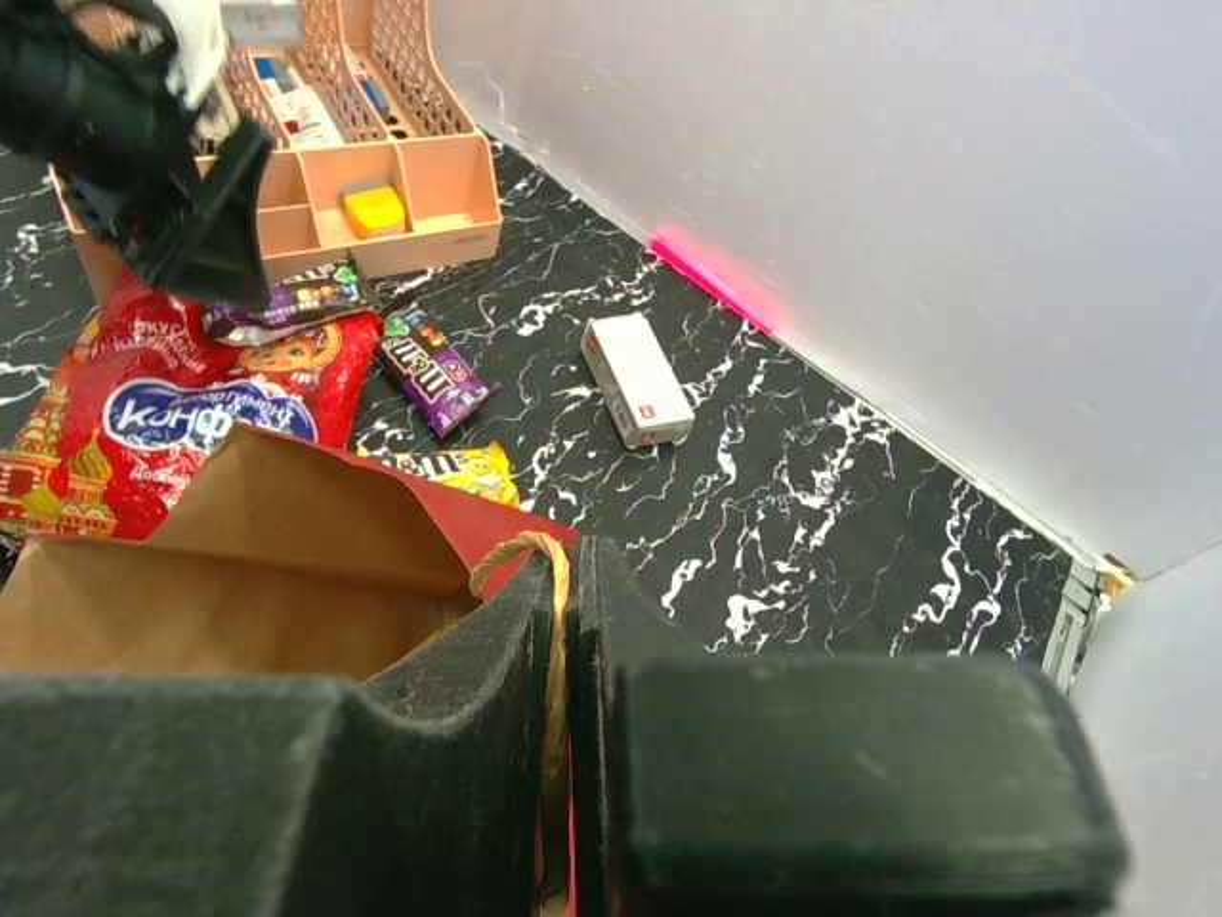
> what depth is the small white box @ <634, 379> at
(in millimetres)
625mm
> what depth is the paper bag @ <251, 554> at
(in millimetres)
270mm
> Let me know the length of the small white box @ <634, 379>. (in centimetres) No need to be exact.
12cm
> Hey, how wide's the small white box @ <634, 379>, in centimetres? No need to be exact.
6cm
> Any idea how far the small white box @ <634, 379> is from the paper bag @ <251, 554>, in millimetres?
399mm
